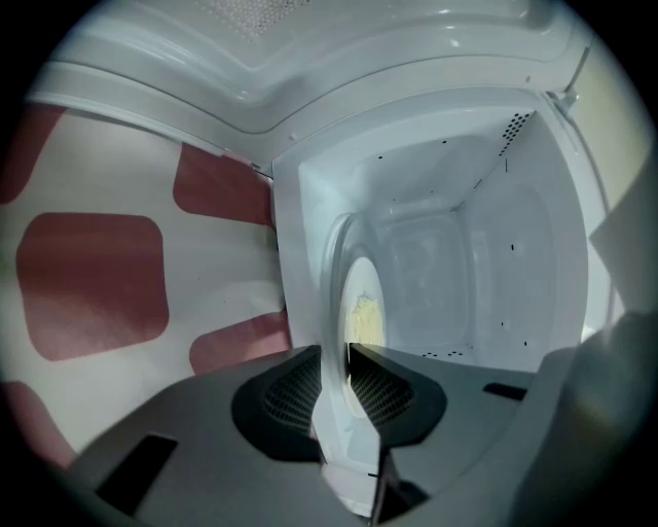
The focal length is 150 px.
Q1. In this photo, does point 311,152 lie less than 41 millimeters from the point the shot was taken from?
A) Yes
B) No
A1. B) No

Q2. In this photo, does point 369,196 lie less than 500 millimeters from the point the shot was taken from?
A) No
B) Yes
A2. B) Yes

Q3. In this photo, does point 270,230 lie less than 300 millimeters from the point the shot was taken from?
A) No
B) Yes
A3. B) Yes

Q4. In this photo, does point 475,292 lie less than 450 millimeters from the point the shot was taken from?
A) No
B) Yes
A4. B) Yes

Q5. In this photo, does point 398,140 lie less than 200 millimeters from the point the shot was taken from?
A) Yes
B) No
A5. A) Yes

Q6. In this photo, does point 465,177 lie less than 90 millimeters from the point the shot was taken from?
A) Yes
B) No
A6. B) No

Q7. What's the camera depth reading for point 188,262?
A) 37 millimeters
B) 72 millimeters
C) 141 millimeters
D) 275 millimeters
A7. B) 72 millimeters

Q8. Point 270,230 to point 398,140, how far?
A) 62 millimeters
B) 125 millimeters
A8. B) 125 millimeters

